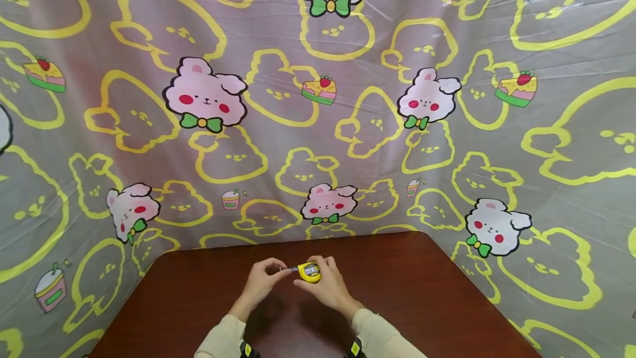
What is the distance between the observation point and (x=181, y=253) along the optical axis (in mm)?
845

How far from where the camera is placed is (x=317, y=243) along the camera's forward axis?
91.5cm

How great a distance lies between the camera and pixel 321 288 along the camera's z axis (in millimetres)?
530

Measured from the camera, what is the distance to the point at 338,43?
558 millimetres

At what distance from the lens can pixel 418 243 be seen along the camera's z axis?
895 mm

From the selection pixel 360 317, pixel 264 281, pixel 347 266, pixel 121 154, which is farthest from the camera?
pixel 347 266

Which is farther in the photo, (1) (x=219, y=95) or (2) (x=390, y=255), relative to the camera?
(2) (x=390, y=255)

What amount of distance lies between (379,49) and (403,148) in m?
0.314

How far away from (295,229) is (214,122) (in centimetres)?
47.1

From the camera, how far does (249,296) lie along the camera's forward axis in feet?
1.666

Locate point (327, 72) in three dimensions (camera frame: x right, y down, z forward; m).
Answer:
(0.022, -0.295, 0.583)

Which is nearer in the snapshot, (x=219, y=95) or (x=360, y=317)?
(x=360, y=317)

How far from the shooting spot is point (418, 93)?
2.228ft

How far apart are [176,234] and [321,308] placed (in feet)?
1.778

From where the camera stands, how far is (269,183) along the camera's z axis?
0.724 metres

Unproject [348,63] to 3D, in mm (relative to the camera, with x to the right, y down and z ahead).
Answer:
(76, -322, 586)

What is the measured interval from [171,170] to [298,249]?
20.75 inches

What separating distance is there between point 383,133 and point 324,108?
20.3 cm

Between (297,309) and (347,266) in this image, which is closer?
(297,309)

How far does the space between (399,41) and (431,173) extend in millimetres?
470

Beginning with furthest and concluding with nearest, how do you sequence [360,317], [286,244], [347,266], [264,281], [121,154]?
[286,244], [347,266], [121,154], [264,281], [360,317]

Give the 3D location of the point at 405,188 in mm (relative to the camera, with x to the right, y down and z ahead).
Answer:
(311, 37, 833)

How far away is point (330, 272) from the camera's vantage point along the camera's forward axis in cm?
55.4
